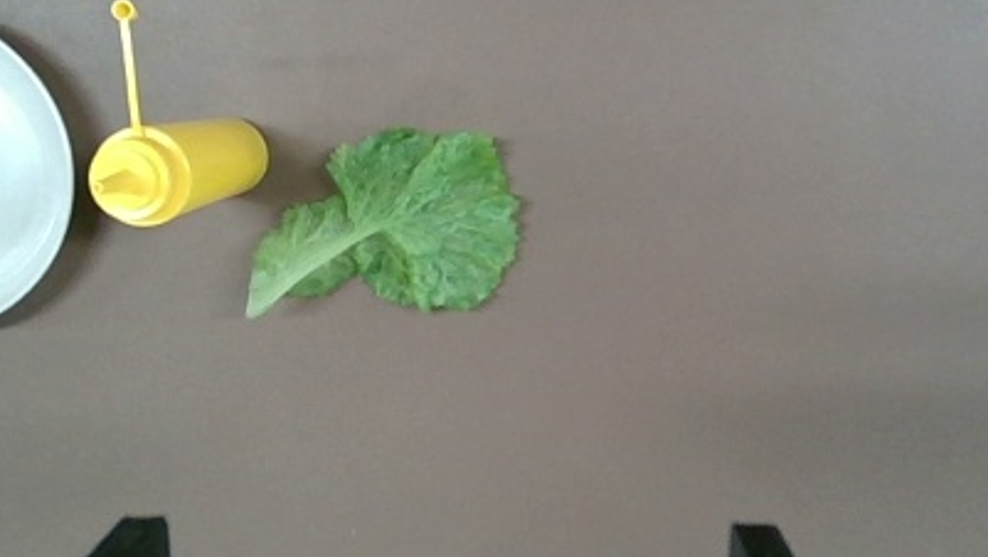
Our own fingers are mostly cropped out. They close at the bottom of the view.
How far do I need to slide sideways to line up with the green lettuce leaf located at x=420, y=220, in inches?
left: 1.8
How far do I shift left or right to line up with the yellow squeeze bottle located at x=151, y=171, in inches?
left: 6.1
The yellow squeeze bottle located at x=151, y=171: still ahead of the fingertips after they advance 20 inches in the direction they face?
No.
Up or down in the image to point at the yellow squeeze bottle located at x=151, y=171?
up
